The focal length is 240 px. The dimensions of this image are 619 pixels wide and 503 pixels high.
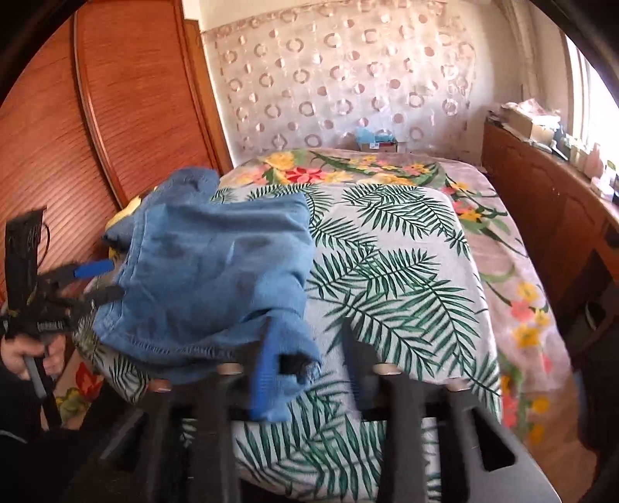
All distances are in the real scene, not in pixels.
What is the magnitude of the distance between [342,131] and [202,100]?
1.185m

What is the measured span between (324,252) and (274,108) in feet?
6.655

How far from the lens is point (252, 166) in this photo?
1280mm

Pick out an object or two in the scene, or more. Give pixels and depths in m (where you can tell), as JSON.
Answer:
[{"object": "tissue box", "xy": [375, 139], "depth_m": 1.672}, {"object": "wooden wardrobe", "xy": [96, 115]}]

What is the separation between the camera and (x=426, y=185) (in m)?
0.939

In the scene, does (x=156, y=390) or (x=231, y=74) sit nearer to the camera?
(x=156, y=390)

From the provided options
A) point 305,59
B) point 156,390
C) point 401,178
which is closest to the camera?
point 156,390

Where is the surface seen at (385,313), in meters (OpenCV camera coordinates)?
(0.081, 0.051, 0.236)

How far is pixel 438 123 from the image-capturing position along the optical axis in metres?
1.464

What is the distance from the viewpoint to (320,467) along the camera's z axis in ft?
0.459

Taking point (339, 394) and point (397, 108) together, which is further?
point (397, 108)

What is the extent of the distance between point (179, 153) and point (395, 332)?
1.288 m

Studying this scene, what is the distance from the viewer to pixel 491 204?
77.1 centimetres

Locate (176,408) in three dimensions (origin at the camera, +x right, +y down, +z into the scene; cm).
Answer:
(-4.3, 4.8, 6.0)

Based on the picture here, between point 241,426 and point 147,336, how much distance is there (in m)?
0.147

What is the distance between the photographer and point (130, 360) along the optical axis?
0.718ft

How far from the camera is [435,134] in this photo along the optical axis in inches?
60.53

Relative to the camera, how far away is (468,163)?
1581mm
